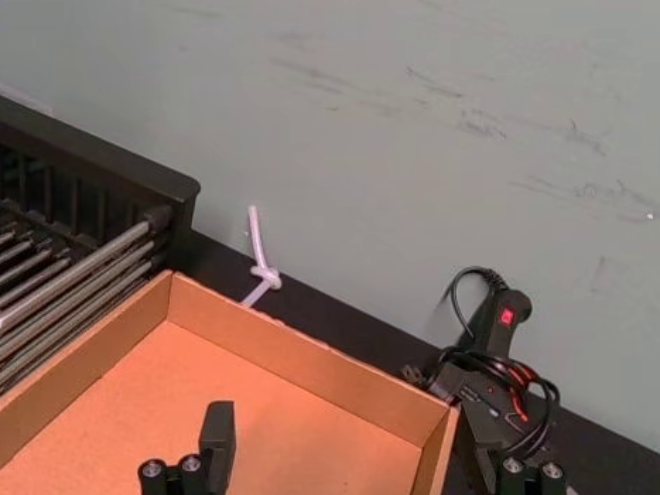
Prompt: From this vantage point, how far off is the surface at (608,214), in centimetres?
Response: 34.9 centimetres

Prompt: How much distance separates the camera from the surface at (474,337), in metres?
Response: 0.414 metres

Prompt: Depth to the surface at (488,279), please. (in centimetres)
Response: 39.6 centimetres

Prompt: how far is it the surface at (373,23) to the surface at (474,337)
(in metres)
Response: 0.232 metres

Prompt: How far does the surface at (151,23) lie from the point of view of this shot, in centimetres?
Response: 42.1 centimetres

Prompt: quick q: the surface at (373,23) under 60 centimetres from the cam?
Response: yes

